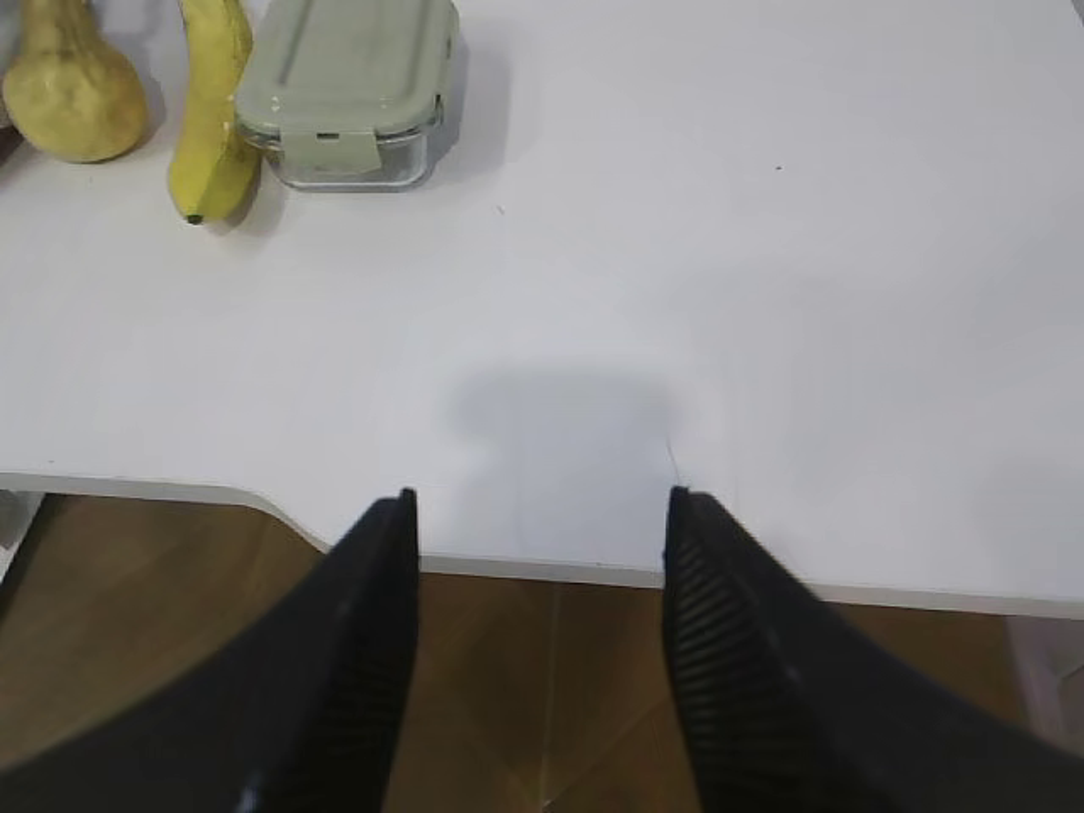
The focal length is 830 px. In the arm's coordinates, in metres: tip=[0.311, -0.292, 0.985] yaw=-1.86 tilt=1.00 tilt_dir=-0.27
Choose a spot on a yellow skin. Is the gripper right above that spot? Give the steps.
Yellow skin: at (73, 92)
Where the gripper would land: (542, 762)
Error right in the picture ≈ -0.239 m
Error up in the picture ≈ 0.319 m
Picture right, in the arm's axes = (cos(yaw), sin(yaw)) = (cos(-1.86), sin(-1.86)) = (-0.285, -0.958)
Picture up, in the arm's axes = (-sin(yaw), cos(yaw)) = (0.958, -0.285)
Move = error right × picture right + error up × picture up = -0.239 × (-0.285, -0.958) + 0.319 × (0.958, -0.285) = (0.374, 0.138) m
New position = tip + move = (0.311, -0.292) + (0.374, 0.138) = (0.685, -0.154) m
Length of the move = √(0.374² + 0.138²) = 0.399 m
Lined up (within 0.02 m)? 0.399 ≥ 0.02, so no
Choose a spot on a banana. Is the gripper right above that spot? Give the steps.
Banana: at (212, 170)
Where the gripper would land: (542, 762)
Error right in the picture ≈ -0.162 m
Error up in the picture ≈ 0.273 m
Picture right, in the arm's axes = (cos(yaw), sin(yaw)) = (cos(-1.86), sin(-1.86)) = (-0.285, -0.958)
Picture up, in the arm's axes = (-sin(yaw), cos(yaw)) = (0.958, -0.285)
Move = error right × picture right + error up × picture up = -0.162 × (-0.285, -0.958) + 0.273 × (0.958, -0.285) = (0.308, 0.077) m
New position = tip + move = (0.311, -0.292) + (0.308, 0.077) = (0.619, -0.215) m
Length of the move = √(0.308² + 0.077²) = 0.317 m
Lined up (within 0.02 m)? 0.317 ≥ 0.02, so no
